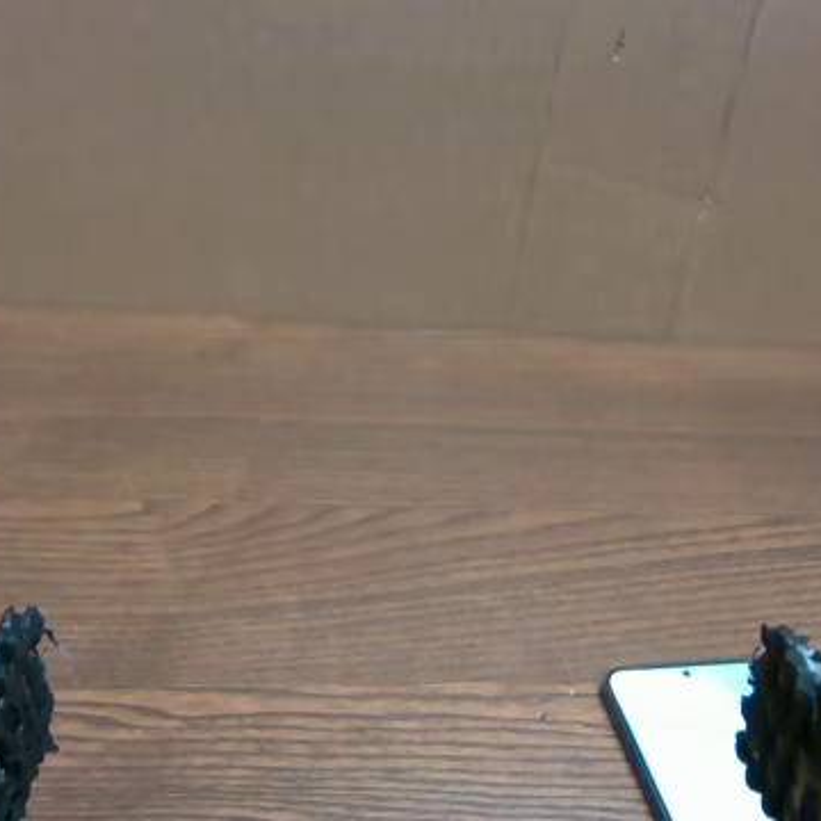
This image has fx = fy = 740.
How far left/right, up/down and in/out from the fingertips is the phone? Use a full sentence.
Expressed in the hand's own frame, the displacement to the phone is 10.7 centimetres right, 16.6 centimetres down and 14.6 centimetres forward.

